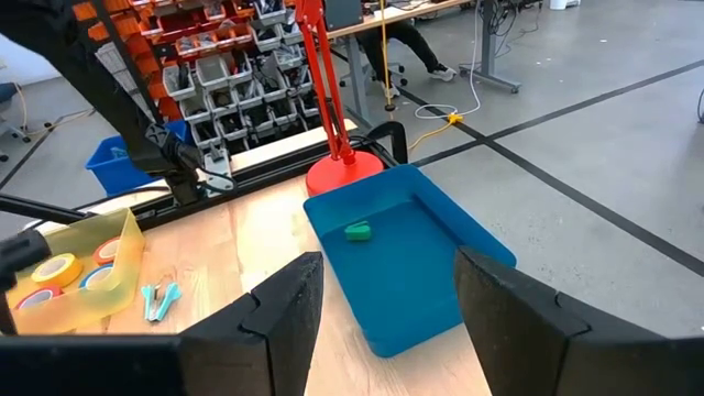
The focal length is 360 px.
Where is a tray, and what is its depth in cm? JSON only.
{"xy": [392, 268], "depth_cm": 49.2}
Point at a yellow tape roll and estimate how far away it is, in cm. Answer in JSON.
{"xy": [57, 273], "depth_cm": 55.5}
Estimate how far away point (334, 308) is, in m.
0.45
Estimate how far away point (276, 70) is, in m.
2.35
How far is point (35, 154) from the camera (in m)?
3.51
